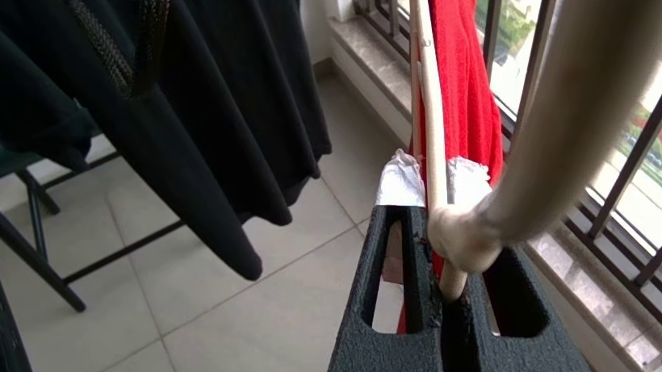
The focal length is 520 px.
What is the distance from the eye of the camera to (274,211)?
91.7 centimetres

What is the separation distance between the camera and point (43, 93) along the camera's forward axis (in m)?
0.543

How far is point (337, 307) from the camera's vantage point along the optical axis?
1.345 m

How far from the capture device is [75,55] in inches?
21.81

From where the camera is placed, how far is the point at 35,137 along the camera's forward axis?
1.859 ft
